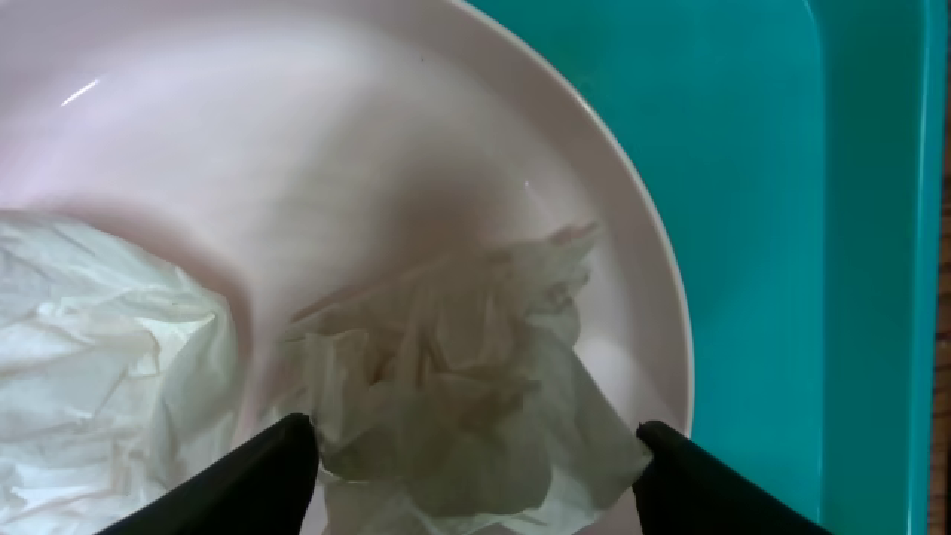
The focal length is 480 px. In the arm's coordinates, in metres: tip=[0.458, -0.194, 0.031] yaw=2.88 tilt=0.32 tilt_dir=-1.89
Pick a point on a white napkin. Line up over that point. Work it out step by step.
White napkin: at (477, 439)
Where the gripper would land: (472, 440)
Offset right in the image ≈ 0.000 m
Offset up in the image ≈ 0.002 m
Image right, in the arm's axes = (cos(yaw), sin(yaw)) = (cos(2.88), sin(2.88)) = (-0.966, 0.259)
Image up, in the arm's axes = (-sin(yaw), cos(yaw)) = (-0.259, -0.966)
Move = offset right × image right + offset up × image up = 0.000 × (-0.966, 0.259) + 0.002 × (-0.259, -0.966) = (-0.001, -0.002) m
Goal = tip + move = (0.458, -0.194) + (-0.001, -0.002) = (0.457, -0.196) m
Length of the move = √((-0.001)² + (-0.002)²) = 0.002 m
Lined up already (within 0.02 m)? 0.002 < 0.02, so yes
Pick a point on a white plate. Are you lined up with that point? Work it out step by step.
White plate: at (299, 140)
Where the gripper would land: (472, 440)
Offset right in the image ≈ -0.038 m
Offset up in the image ≈ 0.059 m
Image right, in the arm's axes = (cos(yaw), sin(yaw)) = (cos(2.88), sin(2.88)) = (-0.966, 0.259)
Image up, in the arm's axes = (-sin(yaw), cos(yaw)) = (-0.259, -0.966)
Move = offset right × image right + offset up × image up = -0.038 × (-0.966, 0.259) + 0.059 × (-0.259, -0.966) = (0.021, -0.067) m
Goal = tip + move = (0.458, -0.194) + (0.021, -0.067) = (0.479, -0.261) m
Length of the move = √(0.021² + (-0.067)²) = 0.070 m
Lined up (within 0.02 m)? 0.070 ≥ 0.02, so no
